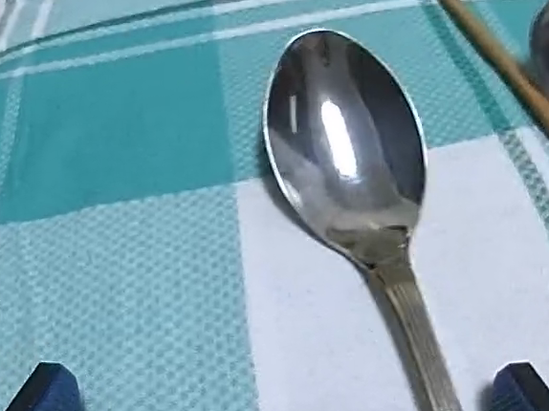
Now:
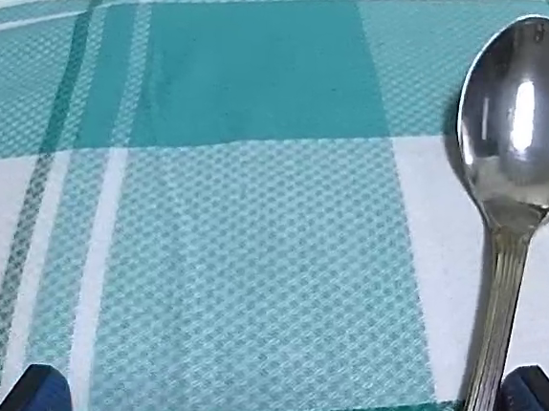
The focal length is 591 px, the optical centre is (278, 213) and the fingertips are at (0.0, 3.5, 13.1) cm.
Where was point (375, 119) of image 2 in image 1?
[221, 165]
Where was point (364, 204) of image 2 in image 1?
[202, 256]
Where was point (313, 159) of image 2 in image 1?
[156, 216]
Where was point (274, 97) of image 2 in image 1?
[126, 156]
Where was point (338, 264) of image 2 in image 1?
[172, 322]
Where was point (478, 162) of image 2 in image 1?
[306, 198]
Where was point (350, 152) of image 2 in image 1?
[193, 204]
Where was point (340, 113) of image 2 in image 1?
[187, 164]
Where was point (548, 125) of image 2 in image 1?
[368, 147]
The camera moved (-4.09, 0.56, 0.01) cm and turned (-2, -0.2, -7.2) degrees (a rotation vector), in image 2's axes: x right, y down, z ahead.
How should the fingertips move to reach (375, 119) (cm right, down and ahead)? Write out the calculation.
In image 1: (221, 165)
Lens distortion: small
Without the rotation = (221, 165) rotated by (2, 0.2, 7.2) degrees = (231, 138)
Parallax in x = 231 − 375 = -144 px
Pixels from centre = 231 − 278 = -47 px
Depth = (focal length × move right − pixels from centre × move ahead) ÷ parallax = (591 × (-4.09) − (-47) × 0.01) ÷ (-144) = (-2417.19 − (-0.47)) ÷ (-144) = -2416.72 ÷ (-144) = 16.8 cm
Right of the camera = (x − centre x) × depth ÷ focal length = (375 − 278) × 16.8 ÷ 591 = 2.8 cm
Down from the camera = (y − centre y) × depth ÷ focal length = (119 − 213) × 16.8 ÷ 591 = -2.7 cm
Offset = (right, down, depth) − fingertips = (2.8, -2.7, 16.8) − (0.0, 3.5, 13.1) = (2.8, -6.2, 3.7) cm
Between the fingers? no
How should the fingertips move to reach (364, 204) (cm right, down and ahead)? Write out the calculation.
In image 1: (202, 256)
Lens distortion: small
Without the rotation = (202, 256) rotated by (2, 0.2, 7.2) degrees = (201, 226)
Parallax in x = 201 − 364 = -163 px
Pixels from centre = 201 − 278 = -77 px
Depth = (focal length × move right − pixels from centre × move ahead) ÷ parallax = (591 × (-4.09) − (-77) × 0.01) ÷ (-163) = (-2417.19 − (-0.77)) ÷ (-163) = -2416.42 ÷ (-163) = 14.8 cm
Right of the camera = (x − centre x) × depth ÷ focal length = (364 − 278) × 14.8 ÷ 591 = 2.2 cm
Down from the camera = (y − centre y) × depth ÷ focal length = (204 − 213) × 14.8 ÷ 591 = -0.2 cm
Offset = (right, down, depth) − fingertips = (2.2, -0.2, 14.8) − (0.0, 3.5, 13.1) = (2.2, -3.7, 1.7) cm
Between the fingers? no
